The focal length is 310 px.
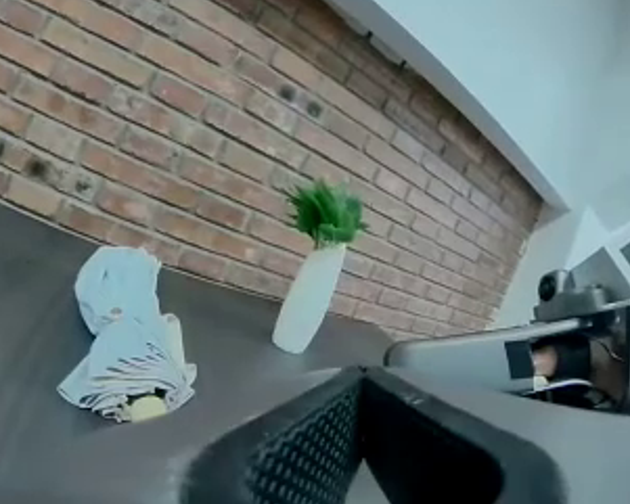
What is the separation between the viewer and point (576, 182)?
1002 millimetres

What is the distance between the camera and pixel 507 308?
3.829 ft

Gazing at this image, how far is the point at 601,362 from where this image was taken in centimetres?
11.5

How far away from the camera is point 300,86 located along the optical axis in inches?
25.58

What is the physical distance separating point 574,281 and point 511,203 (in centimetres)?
109.2

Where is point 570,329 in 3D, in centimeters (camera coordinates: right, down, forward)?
(12.1, 4.1, 12.3)

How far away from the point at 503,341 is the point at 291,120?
0.651m

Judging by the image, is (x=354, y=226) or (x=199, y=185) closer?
(x=354, y=226)

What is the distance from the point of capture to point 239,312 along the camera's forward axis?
60.8cm

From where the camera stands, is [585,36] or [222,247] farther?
[585,36]

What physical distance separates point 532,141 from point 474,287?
1.855ft

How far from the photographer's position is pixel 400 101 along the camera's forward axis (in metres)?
0.753

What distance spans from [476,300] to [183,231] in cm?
102.2

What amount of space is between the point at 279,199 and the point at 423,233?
0.457 meters

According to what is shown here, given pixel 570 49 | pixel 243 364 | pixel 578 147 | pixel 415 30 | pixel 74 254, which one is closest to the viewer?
pixel 243 364

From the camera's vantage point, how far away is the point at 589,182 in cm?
95.6

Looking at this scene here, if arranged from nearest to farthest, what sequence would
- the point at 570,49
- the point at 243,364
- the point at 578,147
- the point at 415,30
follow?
the point at 243,364 → the point at 415,30 → the point at 570,49 → the point at 578,147

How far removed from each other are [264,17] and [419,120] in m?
0.479

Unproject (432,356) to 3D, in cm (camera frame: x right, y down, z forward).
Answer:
(5.0, 4.7, 13.0)

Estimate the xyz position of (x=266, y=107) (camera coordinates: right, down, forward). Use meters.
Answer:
(-0.109, -0.306, 0.639)

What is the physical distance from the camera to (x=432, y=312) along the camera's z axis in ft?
3.344

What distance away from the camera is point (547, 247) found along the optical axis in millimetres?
1077

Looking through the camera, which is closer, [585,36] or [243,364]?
[243,364]
